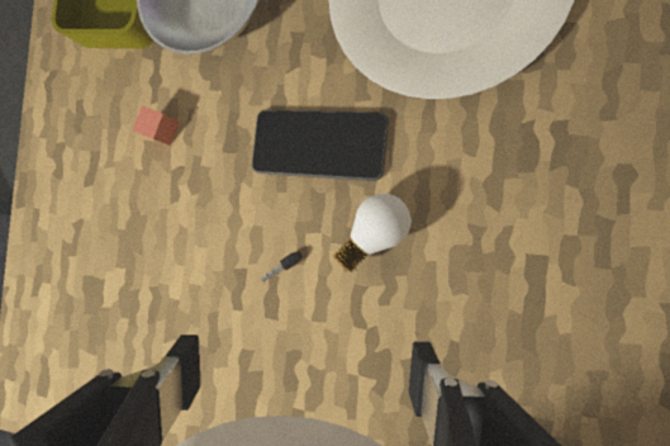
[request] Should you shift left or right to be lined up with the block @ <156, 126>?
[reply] left
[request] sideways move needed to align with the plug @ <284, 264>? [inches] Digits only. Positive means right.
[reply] -1.5
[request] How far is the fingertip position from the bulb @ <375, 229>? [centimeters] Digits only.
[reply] 20.1
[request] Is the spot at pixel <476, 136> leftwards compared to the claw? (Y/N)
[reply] N
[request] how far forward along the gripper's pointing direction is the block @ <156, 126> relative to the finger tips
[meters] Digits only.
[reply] 0.309
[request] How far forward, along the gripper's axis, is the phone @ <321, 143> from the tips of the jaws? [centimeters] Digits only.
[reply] 27.6
